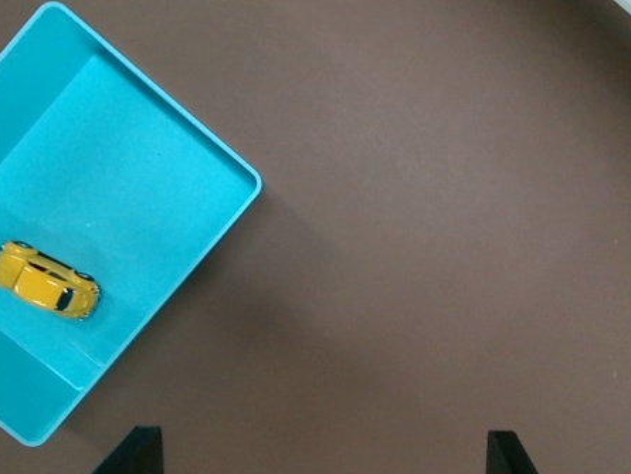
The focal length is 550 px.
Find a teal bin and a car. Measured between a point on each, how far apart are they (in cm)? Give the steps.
Teal bin: at (65, 155), depth ~ 56.8 cm
Car: at (40, 280), depth ~ 53.7 cm
Gap in the image plane ~ 12.7 cm
Depth gap = 56.8 - 53.7 = 3.1 cm
Straight-line distance = sqrt(gap in the image plane**2 + depth gap**2) = sqrt(12.7**2 + 3.1**2) = 13.1 cm
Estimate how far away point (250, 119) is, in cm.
57.9
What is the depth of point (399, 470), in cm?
61.7
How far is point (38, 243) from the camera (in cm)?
57.3
